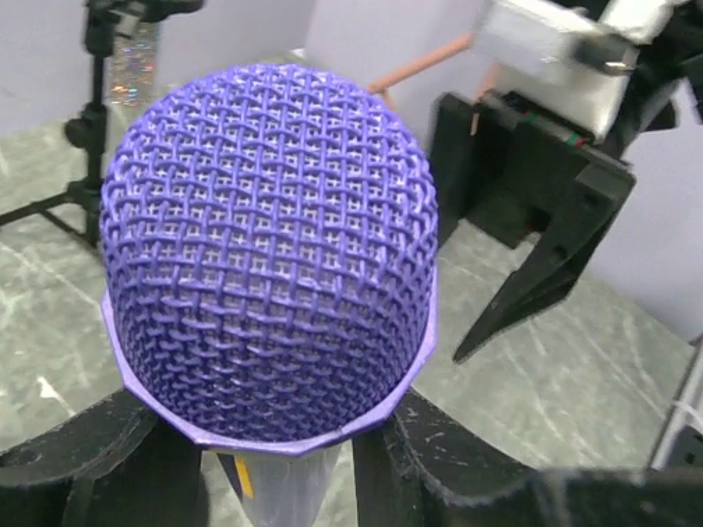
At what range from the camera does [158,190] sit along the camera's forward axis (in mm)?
72

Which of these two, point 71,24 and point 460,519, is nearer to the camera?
point 460,519

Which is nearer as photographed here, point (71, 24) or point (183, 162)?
point (183, 162)

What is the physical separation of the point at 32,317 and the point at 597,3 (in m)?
0.47

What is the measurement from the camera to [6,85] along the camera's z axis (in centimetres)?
59.2

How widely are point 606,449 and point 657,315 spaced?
0.29 metres

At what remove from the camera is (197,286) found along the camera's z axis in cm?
7.0

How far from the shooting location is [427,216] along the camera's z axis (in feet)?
0.27

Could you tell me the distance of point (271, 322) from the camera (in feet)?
0.23

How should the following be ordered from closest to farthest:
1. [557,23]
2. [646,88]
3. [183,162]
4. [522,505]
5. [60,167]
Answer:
[522,505] < [183,162] < [557,23] < [646,88] < [60,167]

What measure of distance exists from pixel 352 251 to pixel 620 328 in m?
0.75

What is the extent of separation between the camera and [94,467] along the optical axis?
0.225ft

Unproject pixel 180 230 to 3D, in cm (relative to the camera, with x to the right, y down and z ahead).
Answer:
(-2.0, -0.4, 7.0)

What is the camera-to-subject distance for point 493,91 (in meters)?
0.32

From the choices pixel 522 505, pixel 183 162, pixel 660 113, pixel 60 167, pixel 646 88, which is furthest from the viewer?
pixel 60 167

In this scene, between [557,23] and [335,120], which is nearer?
[335,120]

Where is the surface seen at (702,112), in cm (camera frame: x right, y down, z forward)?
(18.0, -7.8, 32.4)

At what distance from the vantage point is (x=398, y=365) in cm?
8.6

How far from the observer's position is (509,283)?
0.32m

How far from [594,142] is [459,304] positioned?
39.5cm

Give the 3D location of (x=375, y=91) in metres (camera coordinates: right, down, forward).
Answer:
(0.025, -0.189, 0.672)

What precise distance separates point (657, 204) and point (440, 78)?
0.33 meters

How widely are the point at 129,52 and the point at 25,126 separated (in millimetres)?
275
